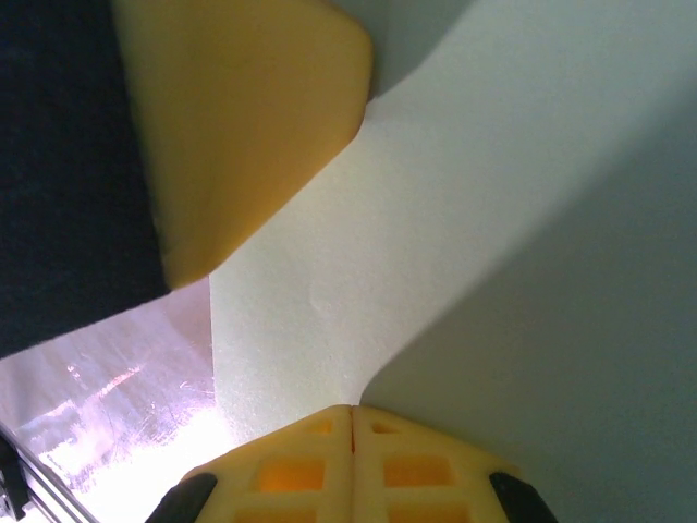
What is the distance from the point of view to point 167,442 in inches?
5.82

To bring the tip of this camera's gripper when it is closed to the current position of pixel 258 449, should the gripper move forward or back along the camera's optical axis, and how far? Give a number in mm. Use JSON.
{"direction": "back", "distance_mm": 22}

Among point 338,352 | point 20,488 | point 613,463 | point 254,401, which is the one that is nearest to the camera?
point 613,463

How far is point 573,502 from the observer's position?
0.071 meters

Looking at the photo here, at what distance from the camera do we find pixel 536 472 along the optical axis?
7.3cm

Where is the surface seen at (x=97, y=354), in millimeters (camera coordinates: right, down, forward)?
(-92, 32, 156)

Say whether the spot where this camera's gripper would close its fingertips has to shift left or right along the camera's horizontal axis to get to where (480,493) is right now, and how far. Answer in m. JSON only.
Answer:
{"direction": "right", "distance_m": 0.018}

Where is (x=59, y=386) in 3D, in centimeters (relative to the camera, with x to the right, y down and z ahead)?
(-12.9, 5.4, 19.0)

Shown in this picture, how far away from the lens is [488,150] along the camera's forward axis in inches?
2.37

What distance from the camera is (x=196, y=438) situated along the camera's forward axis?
0.135 m

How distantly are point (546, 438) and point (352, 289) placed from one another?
41mm

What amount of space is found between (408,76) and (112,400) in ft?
0.527

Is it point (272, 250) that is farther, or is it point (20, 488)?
point (20, 488)

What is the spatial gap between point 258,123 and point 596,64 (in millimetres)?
40

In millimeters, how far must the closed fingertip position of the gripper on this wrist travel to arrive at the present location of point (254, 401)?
31

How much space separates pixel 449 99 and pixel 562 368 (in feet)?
0.142

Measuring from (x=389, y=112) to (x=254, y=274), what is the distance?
4.7 cm

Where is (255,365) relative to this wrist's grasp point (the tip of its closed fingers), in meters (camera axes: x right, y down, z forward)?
(-0.024, -0.011, 0.013)

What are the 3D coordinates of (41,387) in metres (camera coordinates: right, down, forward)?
(-0.147, 0.058, 0.204)

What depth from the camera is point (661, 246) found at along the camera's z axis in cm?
5.3

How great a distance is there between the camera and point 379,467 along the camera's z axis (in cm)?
6.7

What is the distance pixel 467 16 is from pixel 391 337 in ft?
0.172

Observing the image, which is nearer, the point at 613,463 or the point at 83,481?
the point at 613,463

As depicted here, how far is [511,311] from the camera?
6.6cm

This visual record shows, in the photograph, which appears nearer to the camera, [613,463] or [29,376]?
[613,463]

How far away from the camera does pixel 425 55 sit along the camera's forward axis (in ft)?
0.198

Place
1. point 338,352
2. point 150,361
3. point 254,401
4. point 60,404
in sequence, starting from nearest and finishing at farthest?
1. point 338,352
2. point 254,401
3. point 150,361
4. point 60,404
